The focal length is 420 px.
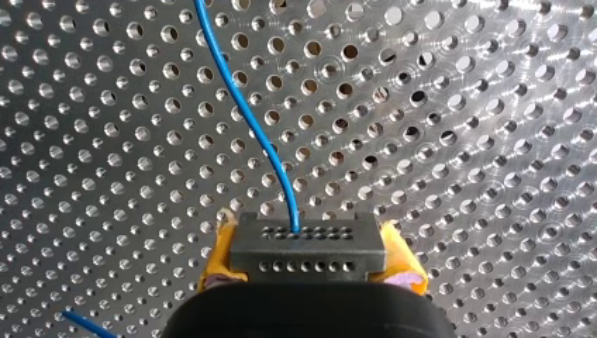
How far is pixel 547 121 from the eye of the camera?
0.747 ft

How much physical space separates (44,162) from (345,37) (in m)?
0.213

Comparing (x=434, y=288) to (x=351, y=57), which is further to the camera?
(x=434, y=288)

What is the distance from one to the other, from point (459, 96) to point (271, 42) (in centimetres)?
10.6

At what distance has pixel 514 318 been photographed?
0.915 ft

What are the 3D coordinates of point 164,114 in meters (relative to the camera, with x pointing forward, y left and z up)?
(0.256, 0.082, 0.040)

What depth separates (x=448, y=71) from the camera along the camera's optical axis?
0.224m

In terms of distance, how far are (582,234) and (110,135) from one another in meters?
0.291

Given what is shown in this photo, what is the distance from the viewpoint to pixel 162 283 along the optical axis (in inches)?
12.10

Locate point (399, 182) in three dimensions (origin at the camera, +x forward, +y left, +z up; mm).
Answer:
(252, -59, -1)

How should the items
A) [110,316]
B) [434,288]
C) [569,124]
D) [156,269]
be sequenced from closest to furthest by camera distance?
[569,124] < [434,288] < [156,269] < [110,316]

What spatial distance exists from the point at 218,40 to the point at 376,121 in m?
0.098

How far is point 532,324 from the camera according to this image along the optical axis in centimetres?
28.0

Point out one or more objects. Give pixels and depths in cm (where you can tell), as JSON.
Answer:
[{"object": "perforated table", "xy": [456, 141], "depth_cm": 23.8}, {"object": "black connector", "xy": [307, 244]}, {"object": "blue cable", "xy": [247, 111]}]

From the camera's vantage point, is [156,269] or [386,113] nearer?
[386,113]

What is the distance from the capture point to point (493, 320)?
0.281 metres

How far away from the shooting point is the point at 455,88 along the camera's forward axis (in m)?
0.227

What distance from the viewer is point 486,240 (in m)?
0.260
